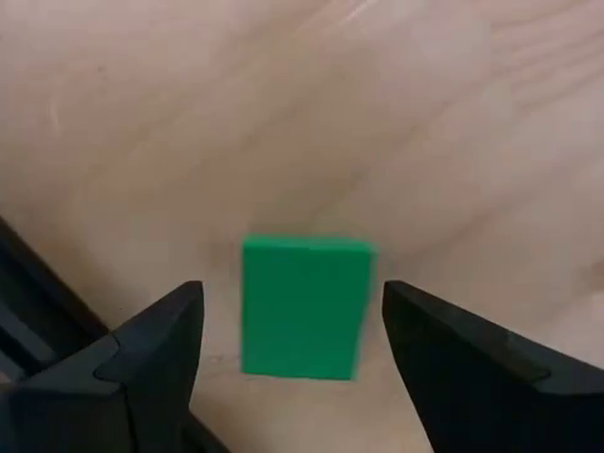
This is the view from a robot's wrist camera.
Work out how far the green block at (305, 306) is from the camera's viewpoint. 10.3cm.
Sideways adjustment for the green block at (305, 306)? Right: 0.3cm.
